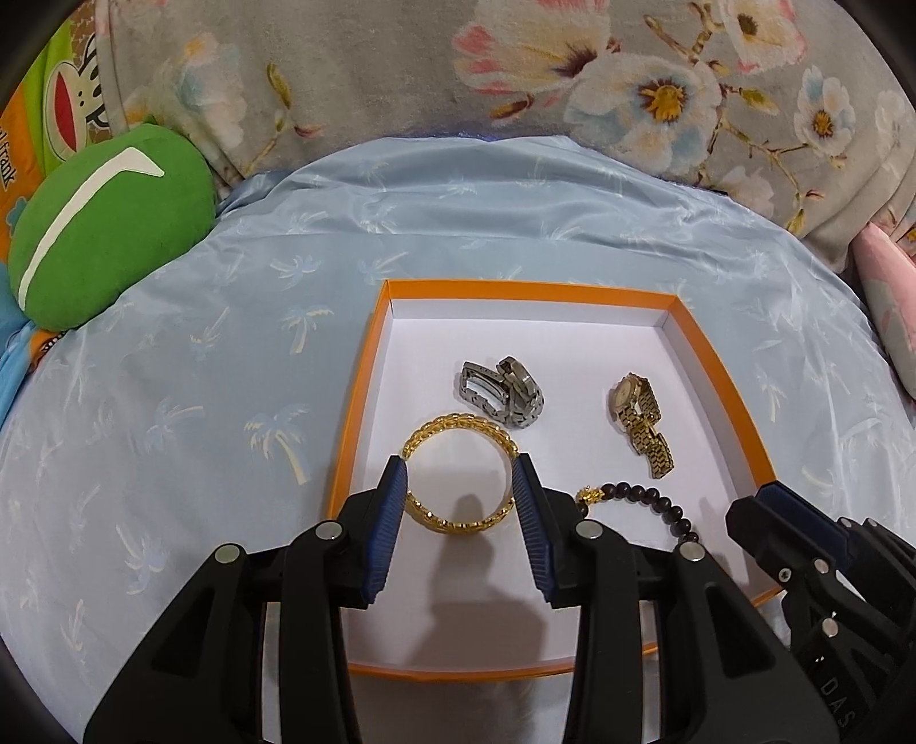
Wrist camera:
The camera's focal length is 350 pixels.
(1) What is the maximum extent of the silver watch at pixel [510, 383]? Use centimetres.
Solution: 4.9 cm
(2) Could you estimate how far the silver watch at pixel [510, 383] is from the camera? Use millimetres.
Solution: 182 mm
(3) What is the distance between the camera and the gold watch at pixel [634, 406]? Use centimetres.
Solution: 17.3 cm
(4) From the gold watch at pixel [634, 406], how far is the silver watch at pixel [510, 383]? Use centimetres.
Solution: 7.0 cm
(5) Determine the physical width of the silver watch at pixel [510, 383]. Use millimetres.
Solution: 32 mm
